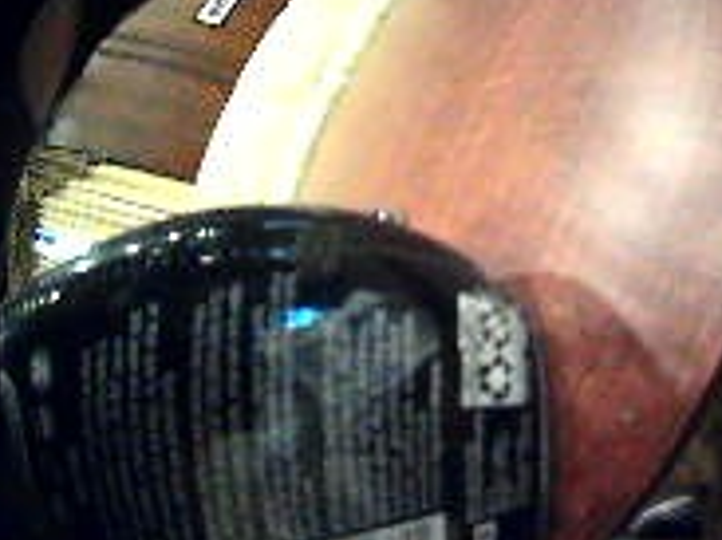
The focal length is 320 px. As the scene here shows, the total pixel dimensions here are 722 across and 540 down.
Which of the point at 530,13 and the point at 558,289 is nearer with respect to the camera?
the point at 558,289

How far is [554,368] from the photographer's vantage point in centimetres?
6.8

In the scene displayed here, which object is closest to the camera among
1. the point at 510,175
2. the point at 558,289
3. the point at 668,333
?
the point at 668,333

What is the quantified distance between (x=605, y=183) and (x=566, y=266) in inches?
1.04

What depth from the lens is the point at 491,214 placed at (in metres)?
0.109

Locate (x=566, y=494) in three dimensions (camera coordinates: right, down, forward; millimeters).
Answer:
(43, 54, 53)

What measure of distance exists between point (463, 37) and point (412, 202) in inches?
5.43

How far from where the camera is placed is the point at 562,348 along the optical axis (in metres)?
0.068

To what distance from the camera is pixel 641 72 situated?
0.197 ft

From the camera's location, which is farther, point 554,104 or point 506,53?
point 506,53

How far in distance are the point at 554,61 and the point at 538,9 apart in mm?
59

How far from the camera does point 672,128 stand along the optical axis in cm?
5.0

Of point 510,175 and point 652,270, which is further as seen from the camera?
point 510,175

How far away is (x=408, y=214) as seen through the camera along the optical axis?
168 mm

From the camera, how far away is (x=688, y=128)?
1.78 inches

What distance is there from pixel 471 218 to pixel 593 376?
7.7 cm

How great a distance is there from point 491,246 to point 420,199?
0.212 ft

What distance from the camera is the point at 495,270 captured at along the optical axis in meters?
0.099

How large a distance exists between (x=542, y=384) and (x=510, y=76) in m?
0.134

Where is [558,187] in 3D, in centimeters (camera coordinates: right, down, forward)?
(5.8, -2.6, 8.3)

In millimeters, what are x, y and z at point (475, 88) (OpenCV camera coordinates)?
(54, -97, 147)

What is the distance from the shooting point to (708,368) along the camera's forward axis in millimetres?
33

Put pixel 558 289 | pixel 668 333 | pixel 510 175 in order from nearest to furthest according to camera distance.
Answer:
pixel 668 333 < pixel 558 289 < pixel 510 175
